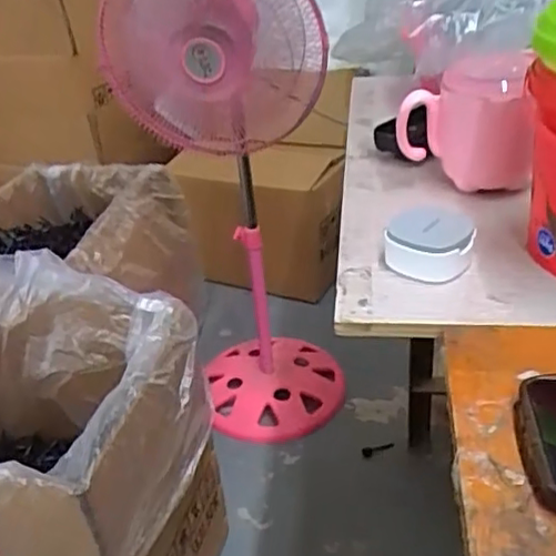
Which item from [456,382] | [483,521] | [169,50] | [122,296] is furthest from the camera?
[169,50]

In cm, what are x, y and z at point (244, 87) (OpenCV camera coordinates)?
(-5.0, -28.2, 101.8)

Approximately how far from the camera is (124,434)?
728 millimetres

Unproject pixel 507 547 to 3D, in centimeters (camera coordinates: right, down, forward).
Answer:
(9.5, 11.1, 28.8)

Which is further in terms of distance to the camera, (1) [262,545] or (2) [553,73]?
(1) [262,545]

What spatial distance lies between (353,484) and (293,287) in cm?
58.6

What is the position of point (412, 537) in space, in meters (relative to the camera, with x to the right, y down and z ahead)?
(0.215, 0.418, 1.114)

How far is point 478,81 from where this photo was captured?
510 mm

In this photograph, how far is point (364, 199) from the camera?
1.881 ft

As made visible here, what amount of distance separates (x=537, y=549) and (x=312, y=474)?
99.2cm

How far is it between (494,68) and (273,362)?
1000 mm

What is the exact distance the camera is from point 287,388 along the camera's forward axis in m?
1.368

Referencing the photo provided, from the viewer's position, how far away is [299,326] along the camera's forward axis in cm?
172.5

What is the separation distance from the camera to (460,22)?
54.0 cm

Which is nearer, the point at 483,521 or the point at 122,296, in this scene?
the point at 483,521

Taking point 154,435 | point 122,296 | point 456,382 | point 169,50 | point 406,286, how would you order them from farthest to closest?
point 169,50 → point 122,296 → point 154,435 → point 406,286 → point 456,382

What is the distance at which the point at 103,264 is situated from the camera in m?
1.097

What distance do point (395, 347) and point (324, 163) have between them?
45.1 cm

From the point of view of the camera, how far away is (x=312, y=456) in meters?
1.277

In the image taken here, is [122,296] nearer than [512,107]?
No

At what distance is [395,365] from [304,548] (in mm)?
577

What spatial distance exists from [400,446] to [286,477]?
21.7 cm

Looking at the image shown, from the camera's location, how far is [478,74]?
51.3 centimetres
